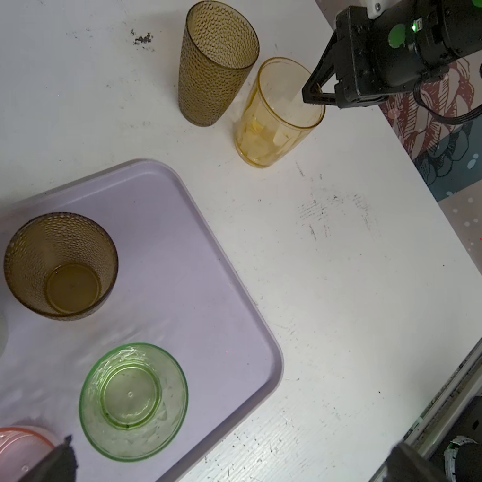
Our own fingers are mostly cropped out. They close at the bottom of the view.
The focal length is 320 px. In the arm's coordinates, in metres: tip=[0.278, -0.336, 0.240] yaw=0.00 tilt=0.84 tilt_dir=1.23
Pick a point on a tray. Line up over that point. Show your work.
Tray: pixel (221, 294)
Going straight down, the gripper lands at: (141, 413)
Error right in the picture ≈ 0.076 m
Error up in the picture ≈ 0.110 m
Picture right, in the arm's axes = (cos(yaw), sin(yaw)) = (cos(0.00), sin(0.00)) = (1.000, 0.000)
Picture up, in the arm's axes = (-sin(yaw), cos(yaw)) = (0.000, 1.000)
Move = error right * picture right + error up * picture up = 0.076 * (1.000, 0.000) + 0.110 * (0.000, 1.000) = (0.076, 0.110) m
Goal = tip + move = (0.278, -0.336) + (0.076, 0.110) = (0.354, -0.226) m
Distance to move = sqrt(0.076^2 + 0.110^2) = 0.134 m
Lined up before the move (within 0.02 m)? 0.134 >= 0.02, so no
